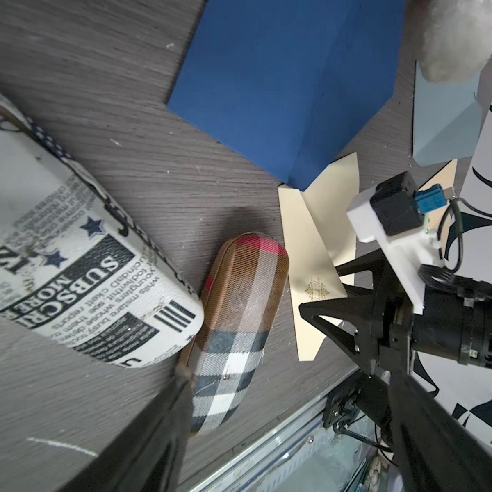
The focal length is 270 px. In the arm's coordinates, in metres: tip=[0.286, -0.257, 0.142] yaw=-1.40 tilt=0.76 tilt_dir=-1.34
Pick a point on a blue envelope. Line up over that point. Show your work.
Blue envelope: at (286, 79)
Spot straight below the gripper: (178, 284)
Error right in the picture ~ 0.112 m
Error up in the picture ~ 0.100 m
Picture right, in the arm's axes = (cos(yaw), sin(yaw)) = (cos(-1.40), sin(-1.40)) = (0.170, -0.985)
Picture up, in the arm's axes = (-sin(yaw), cos(yaw)) = (0.985, 0.170)
Move = error right * picture right + error up * picture up = 0.112 * (0.170, -0.985) + 0.100 * (0.985, 0.170) = (0.118, -0.093) m
Target = tip + move = (0.286, -0.257) + (0.118, -0.093) = (0.404, -0.350) m
Length of the move = sqrt(0.118**2 + (-0.093)**2) = 0.150 m
Lined up before moving (within 0.02 m)? 0.150 >= 0.02, so no
